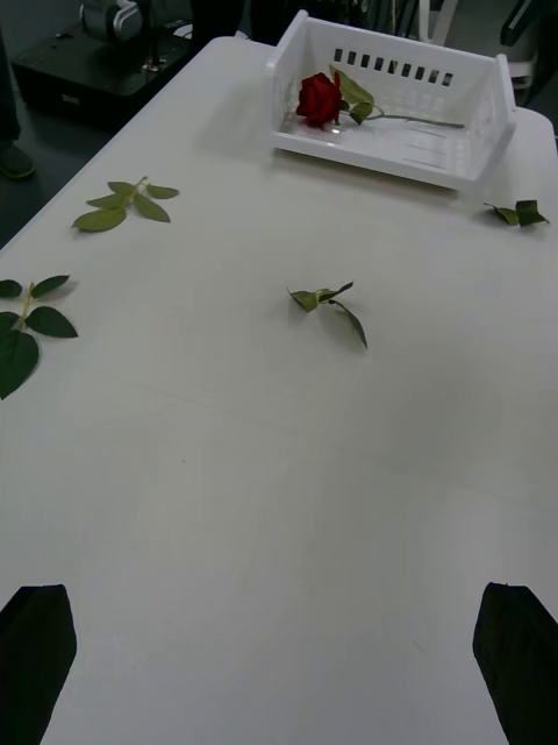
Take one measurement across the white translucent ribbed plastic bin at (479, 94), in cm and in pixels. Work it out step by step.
Real size ≈ 36.1 cm
Edges: (267, 76), (513, 129)
Size in pixels = sqrt((513 - 267)^2 + (129 - 76)^2) = 252 px
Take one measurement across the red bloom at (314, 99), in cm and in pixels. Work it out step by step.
Real size ≈ 6.9 cm
Edges: (299, 99), (341, 99)
Size in pixels = 341 - 299 = 42 px
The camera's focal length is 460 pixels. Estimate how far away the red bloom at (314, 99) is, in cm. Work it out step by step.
Distance = focal length * real size / size in pixels = 460 * 6.9 / 42 = 75.6 cm
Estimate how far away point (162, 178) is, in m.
0.66
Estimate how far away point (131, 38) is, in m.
2.15
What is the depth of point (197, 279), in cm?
55.4
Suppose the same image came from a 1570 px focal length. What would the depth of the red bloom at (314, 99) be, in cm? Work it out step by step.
Distance = focal length * real size / size in pixels = 1570 * 6.9 / 42 = 257.9 cm
